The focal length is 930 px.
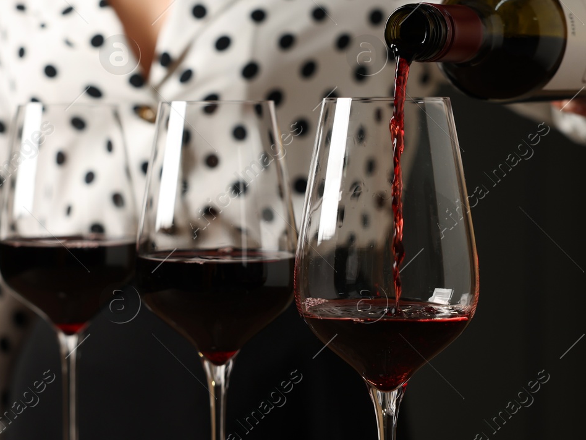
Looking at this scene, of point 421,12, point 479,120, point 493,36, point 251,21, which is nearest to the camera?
point 421,12

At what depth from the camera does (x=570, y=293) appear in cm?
236

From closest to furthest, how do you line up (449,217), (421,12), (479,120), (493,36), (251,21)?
(449,217), (421,12), (493,36), (251,21), (479,120)

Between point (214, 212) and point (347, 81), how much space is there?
63cm

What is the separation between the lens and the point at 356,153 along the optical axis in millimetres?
559

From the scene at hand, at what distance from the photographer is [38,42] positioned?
1.20 m

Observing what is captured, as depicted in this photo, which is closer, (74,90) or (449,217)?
(449,217)

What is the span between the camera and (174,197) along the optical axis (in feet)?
2.10

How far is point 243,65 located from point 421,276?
65 cm

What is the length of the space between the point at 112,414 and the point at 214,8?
20.4 inches

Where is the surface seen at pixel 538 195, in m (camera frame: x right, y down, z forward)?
(0.61, -0.06, 2.36)

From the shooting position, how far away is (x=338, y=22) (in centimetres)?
120

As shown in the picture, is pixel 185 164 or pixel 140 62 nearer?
pixel 185 164

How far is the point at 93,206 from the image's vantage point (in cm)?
75

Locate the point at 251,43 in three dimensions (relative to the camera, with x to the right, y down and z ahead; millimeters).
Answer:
(-52, -222, 1159)

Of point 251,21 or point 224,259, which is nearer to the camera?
point 224,259

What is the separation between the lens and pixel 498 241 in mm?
2373

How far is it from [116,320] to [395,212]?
0.65 m

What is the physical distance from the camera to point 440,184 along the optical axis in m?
0.56

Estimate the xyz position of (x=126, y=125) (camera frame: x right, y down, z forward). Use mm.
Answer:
(-206, -116, 1138)

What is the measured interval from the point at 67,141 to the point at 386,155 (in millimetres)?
303

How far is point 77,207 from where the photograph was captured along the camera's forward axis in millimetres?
755

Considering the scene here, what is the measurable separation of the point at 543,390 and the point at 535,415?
0.22ft
